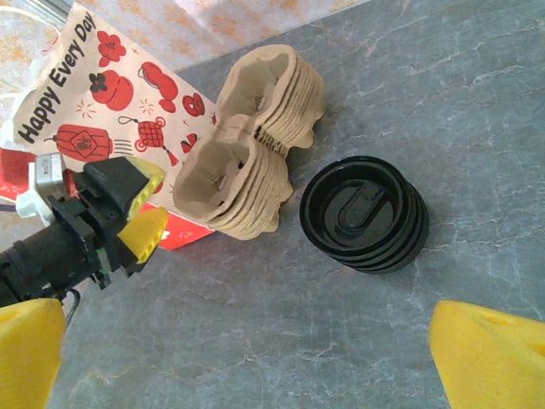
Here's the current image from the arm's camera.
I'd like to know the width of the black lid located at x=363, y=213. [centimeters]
10.3
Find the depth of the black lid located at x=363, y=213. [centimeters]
30.5
